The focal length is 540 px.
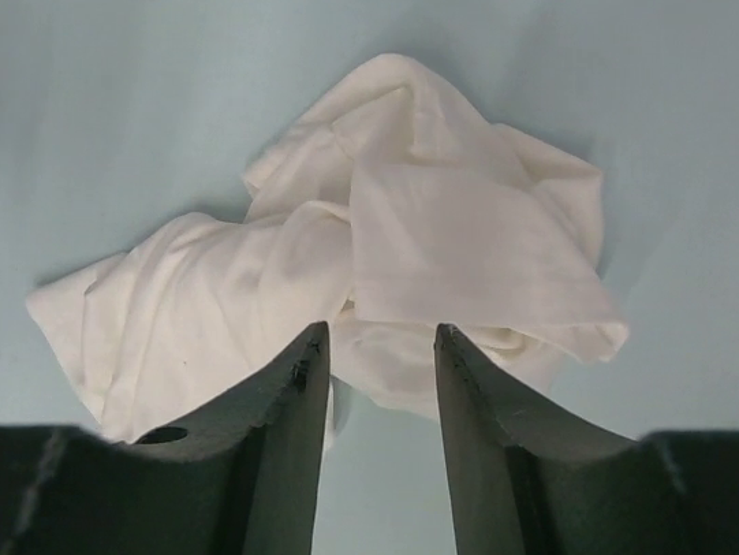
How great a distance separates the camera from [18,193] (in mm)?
388

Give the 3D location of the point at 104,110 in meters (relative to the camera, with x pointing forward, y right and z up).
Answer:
(0.353, -0.174, 0.110)

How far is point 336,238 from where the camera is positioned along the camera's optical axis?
0.885ft

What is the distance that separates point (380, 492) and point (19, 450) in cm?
37.8

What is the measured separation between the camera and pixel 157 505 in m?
0.048

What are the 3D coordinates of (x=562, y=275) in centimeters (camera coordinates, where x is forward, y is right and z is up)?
(23.8, 8.7, 0.1)

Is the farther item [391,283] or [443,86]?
[443,86]

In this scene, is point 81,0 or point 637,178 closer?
point 637,178

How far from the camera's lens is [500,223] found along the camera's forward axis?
24.1 centimetres

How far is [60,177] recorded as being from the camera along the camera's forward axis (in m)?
0.375

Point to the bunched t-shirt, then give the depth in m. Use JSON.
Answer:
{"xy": [421, 224], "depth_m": 0.242}

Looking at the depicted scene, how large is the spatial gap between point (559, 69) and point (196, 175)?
0.230 m

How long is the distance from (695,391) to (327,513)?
0.266 meters

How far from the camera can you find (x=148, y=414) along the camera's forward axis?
378mm

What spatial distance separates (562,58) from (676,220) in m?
0.109

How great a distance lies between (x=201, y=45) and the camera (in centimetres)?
32.5

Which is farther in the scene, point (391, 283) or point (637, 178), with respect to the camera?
point (637, 178)

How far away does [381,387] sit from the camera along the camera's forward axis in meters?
0.289
